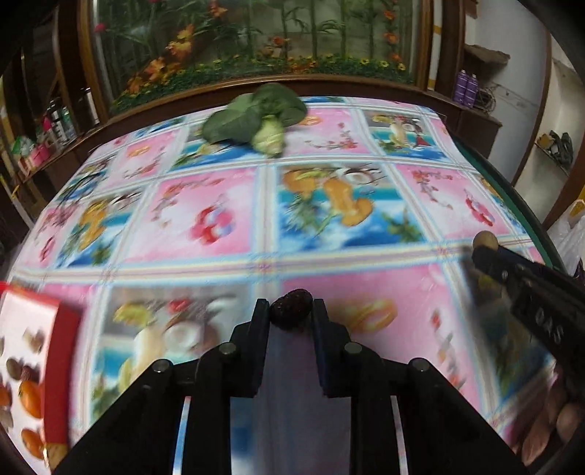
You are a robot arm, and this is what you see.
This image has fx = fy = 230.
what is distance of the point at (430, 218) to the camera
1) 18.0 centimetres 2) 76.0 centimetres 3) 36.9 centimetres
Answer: 1)
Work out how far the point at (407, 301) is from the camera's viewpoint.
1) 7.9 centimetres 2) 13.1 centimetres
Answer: 2)
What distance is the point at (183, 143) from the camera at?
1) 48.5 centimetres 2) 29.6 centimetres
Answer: 2)
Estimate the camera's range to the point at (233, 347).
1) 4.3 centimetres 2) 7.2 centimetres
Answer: 2)
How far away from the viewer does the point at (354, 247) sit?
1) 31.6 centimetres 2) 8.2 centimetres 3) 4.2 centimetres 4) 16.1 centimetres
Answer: 4)
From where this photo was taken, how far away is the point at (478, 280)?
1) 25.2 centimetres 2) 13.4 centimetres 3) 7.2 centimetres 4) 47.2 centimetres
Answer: 2)
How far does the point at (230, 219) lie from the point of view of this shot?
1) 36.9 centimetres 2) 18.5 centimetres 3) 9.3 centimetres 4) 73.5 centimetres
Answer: 2)
